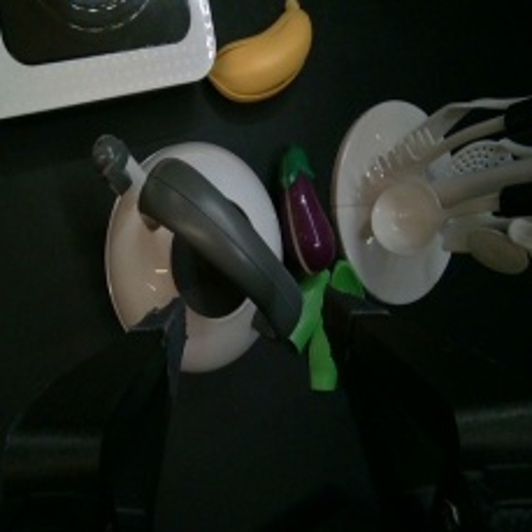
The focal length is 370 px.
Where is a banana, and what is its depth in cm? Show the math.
Location: (256, 68)
Edges: (221, 91), (309, 26)
Span in the image = √((309 - 221)² + (91 - 26)²) = 109 px
Physical span ≈ 8.9 cm
Distance from the camera = focal length × physical span / span in the image = 370 × 8.9 / 109 = 30.2 cm
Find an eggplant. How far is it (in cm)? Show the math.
Location: (307, 235)
Edges: (283, 217), (320, 204)
Span in the image = √((320 - 283)² + (217 - 204)²) = 39 px
Physical span ≈ 3.1 cm
Distance from the camera = focal length × physical span / span in the image = 370 × 3.1 / 39 = 29.4 cm
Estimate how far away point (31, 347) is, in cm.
26.3
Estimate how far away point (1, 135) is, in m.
0.259
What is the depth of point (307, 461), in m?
0.336
